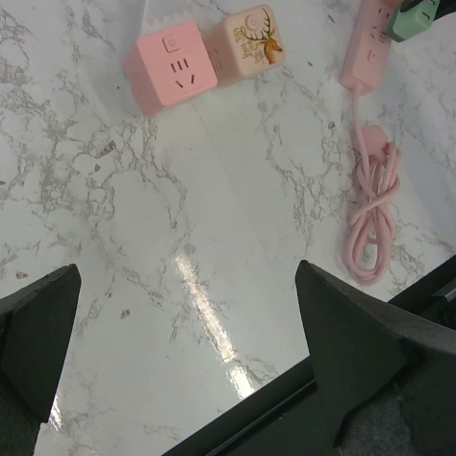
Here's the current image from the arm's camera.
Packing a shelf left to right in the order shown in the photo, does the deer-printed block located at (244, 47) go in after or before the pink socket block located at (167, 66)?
After.
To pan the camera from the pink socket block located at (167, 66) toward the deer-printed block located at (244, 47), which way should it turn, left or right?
Right.
